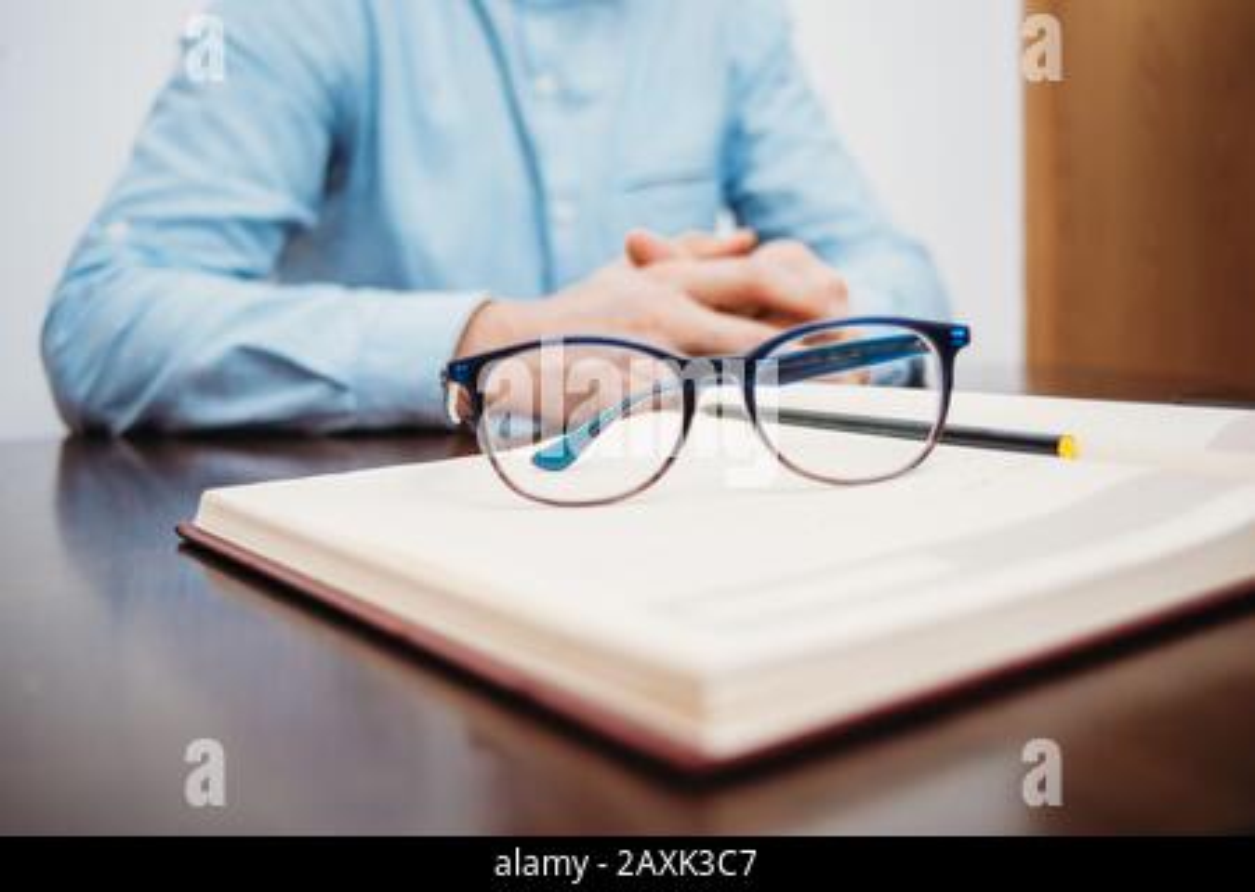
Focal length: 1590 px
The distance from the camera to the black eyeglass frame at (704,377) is 456 mm.
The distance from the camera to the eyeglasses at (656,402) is 503 mm.
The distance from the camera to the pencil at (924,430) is 460 mm.
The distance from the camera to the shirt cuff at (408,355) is 656 mm.
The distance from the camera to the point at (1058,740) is 303 mm.
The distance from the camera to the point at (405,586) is 345 mm.
